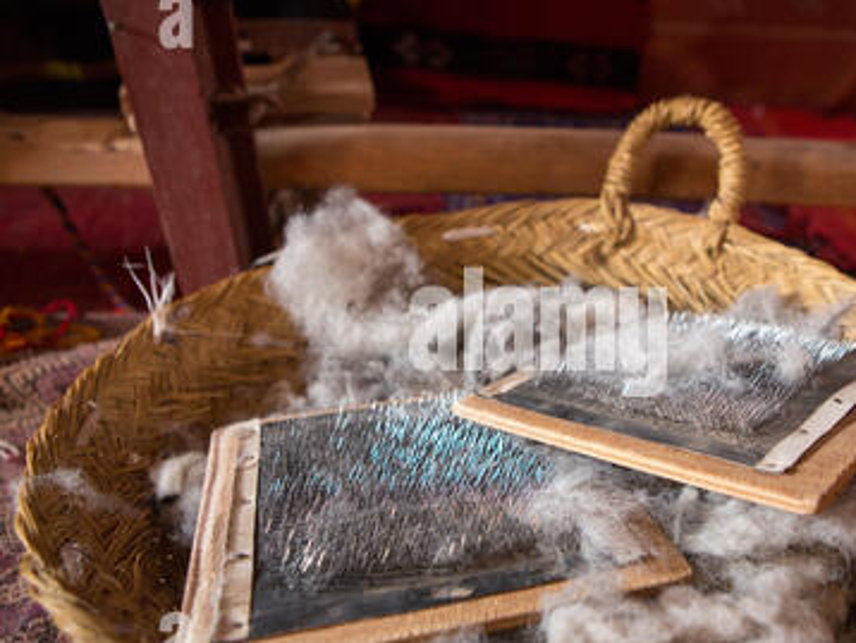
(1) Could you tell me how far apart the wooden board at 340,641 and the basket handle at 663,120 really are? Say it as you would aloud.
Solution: thirty-eight centimetres
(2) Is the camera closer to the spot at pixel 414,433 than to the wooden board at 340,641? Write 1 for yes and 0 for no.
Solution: 0
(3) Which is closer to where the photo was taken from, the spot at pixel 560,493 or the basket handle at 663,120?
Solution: the spot at pixel 560,493
